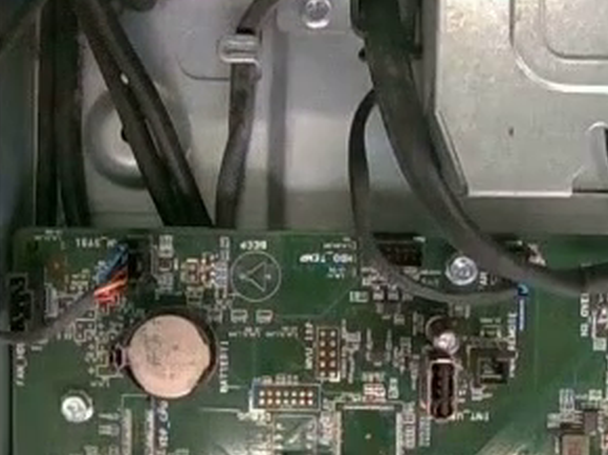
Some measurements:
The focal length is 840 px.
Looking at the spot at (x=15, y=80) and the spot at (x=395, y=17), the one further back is the spot at (x=15, y=80).
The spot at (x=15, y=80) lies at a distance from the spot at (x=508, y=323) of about 13.5 cm.
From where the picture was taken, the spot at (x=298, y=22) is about 21.5 cm away.
